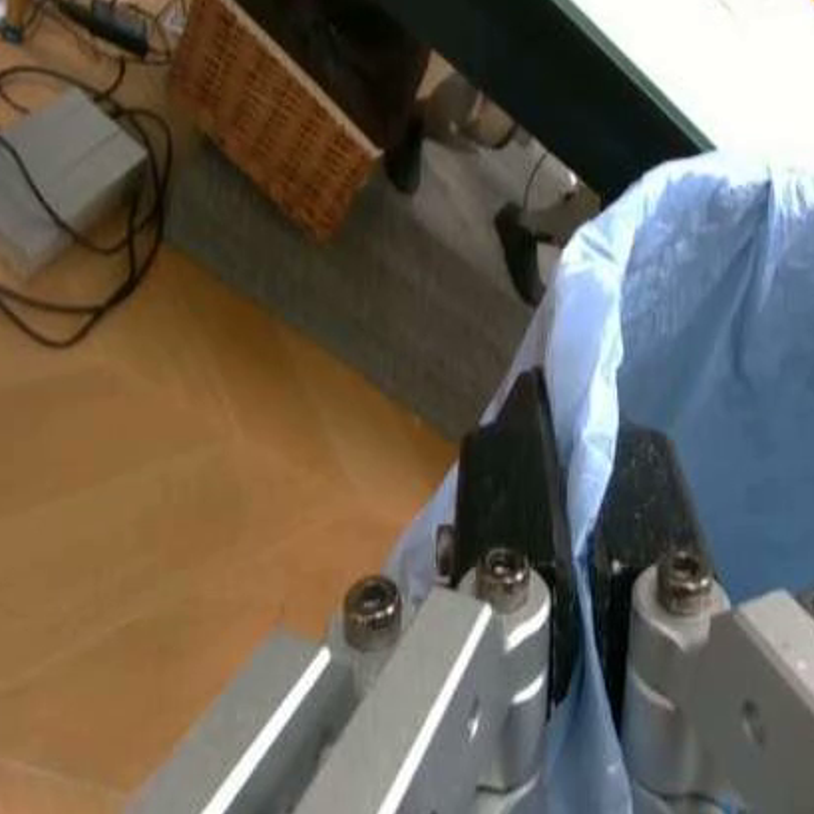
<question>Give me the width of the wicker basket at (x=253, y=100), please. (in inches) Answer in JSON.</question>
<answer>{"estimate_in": 6.7}</answer>
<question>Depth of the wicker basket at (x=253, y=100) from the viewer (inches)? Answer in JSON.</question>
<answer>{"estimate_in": 36.3}</answer>
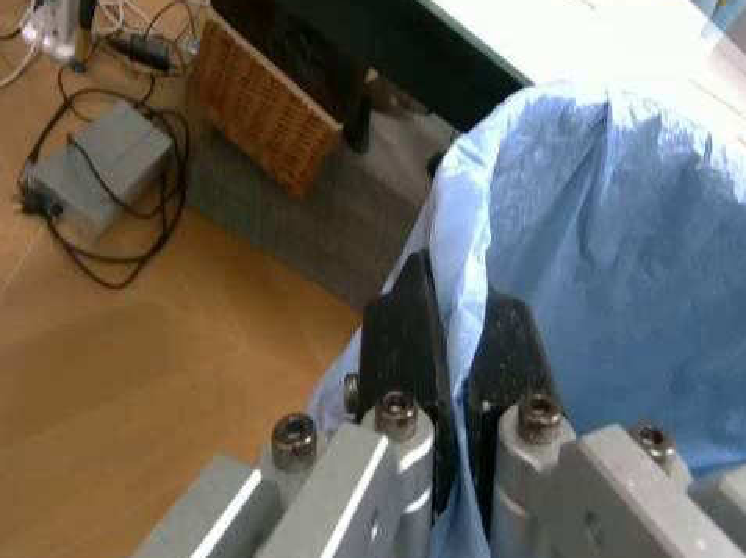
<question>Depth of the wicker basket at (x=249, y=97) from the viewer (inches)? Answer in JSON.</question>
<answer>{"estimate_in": 38.9}</answer>
